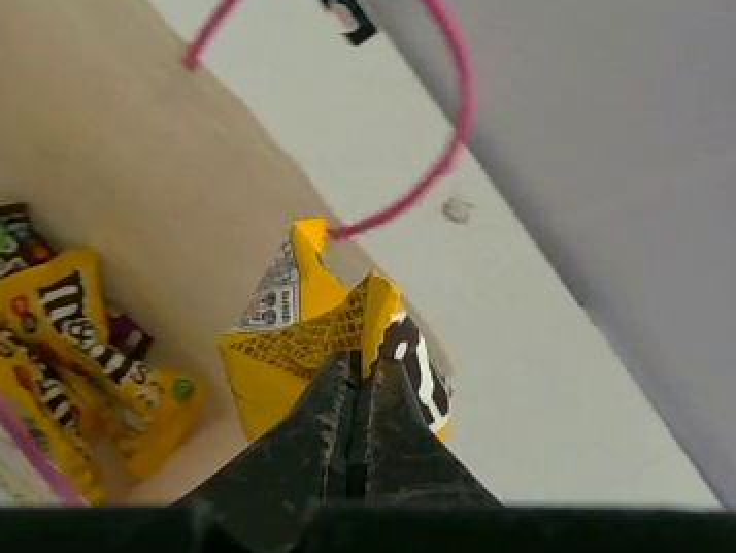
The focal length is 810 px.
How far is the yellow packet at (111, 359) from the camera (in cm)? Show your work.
Actual size ≈ 12.4 cm
Opposite edges: (31, 268), (182, 440)
Size in the image = sqrt((182 - 31)^2 + (440 - 268)^2) = 229 px
Distance = focal length * actual size / size in the image = 810 * 12.4 / 229 = 43.9 cm
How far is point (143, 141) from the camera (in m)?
0.322
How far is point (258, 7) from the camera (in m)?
0.607
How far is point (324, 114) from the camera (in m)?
0.616
